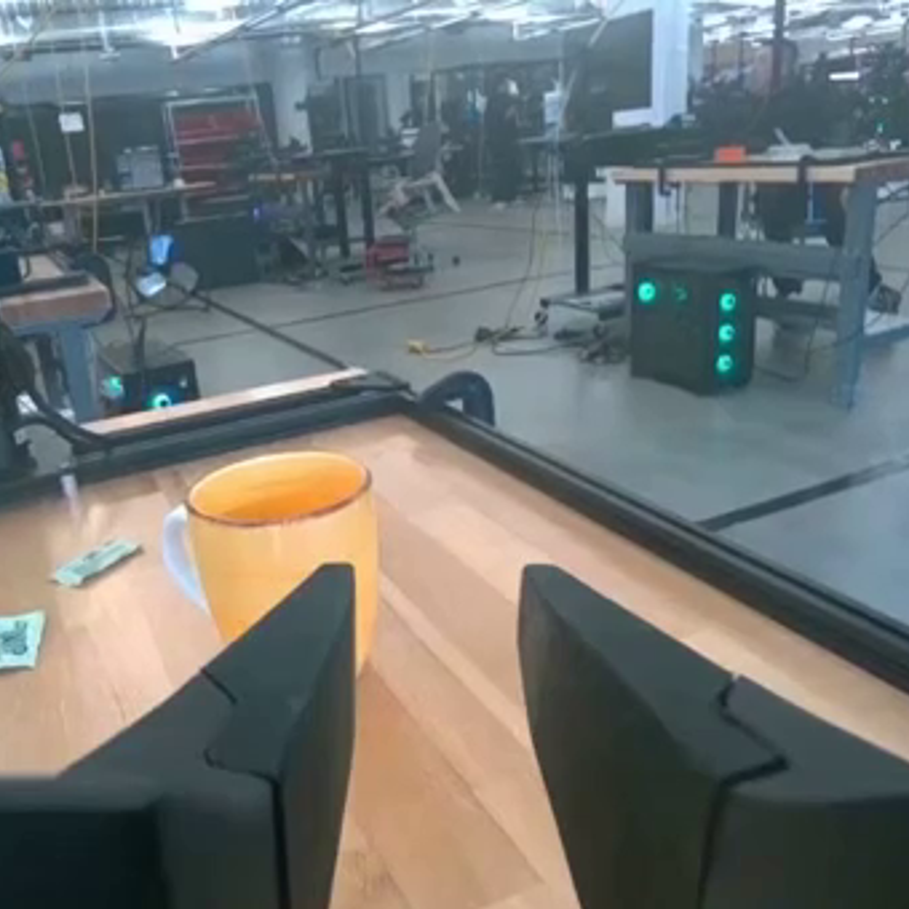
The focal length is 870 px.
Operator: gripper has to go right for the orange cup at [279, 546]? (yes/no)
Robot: No
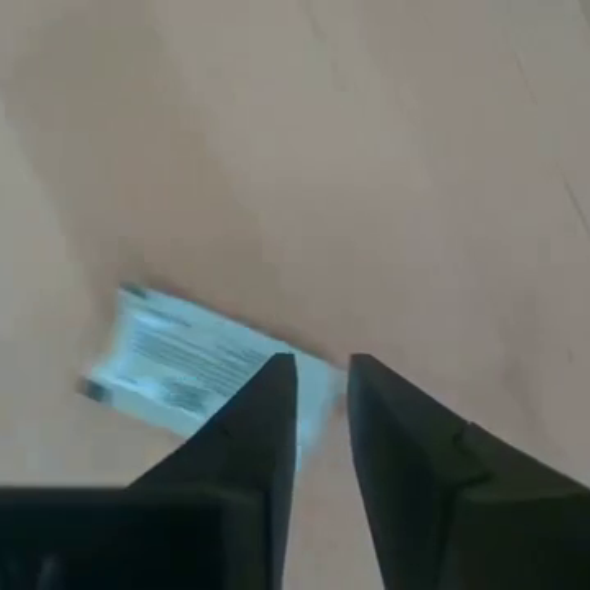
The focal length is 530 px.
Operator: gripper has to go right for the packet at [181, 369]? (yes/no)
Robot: No
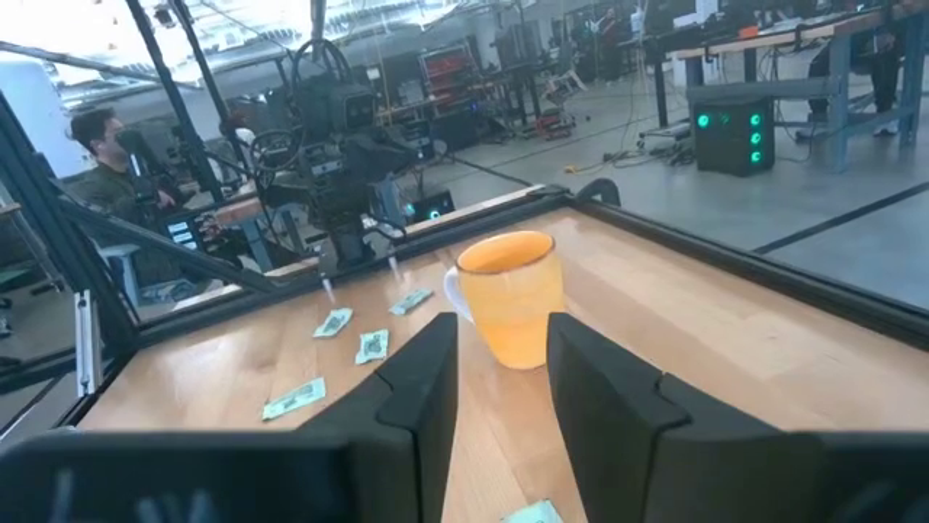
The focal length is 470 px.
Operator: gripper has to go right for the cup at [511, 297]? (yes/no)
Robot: Yes
